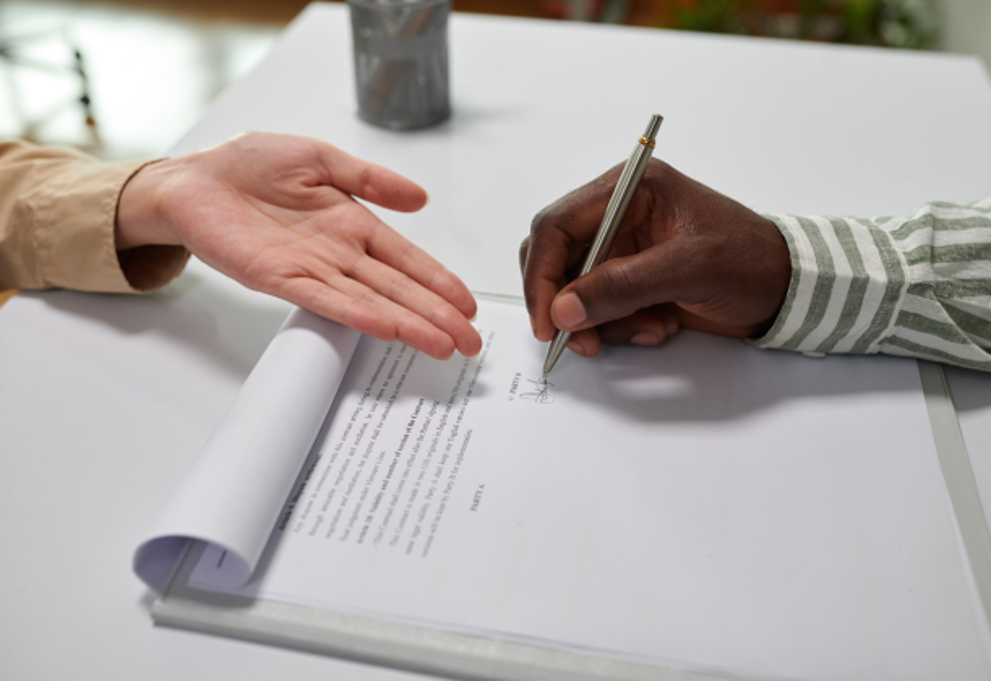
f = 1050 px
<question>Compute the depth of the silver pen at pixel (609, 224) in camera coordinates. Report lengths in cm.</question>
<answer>49.9 cm from the camera.</answer>
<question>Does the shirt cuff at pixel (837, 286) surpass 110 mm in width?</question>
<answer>nope</answer>
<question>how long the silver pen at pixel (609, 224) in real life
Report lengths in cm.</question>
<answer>Maybe 13.6 cm.</answer>
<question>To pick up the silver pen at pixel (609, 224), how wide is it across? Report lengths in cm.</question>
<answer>Something like 0.8 cm.</answer>
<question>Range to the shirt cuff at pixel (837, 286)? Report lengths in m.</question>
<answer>Somewhere near 0.508 m.</answer>
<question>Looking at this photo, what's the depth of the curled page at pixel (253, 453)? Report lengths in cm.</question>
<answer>Depth: 43.4 cm.</answer>
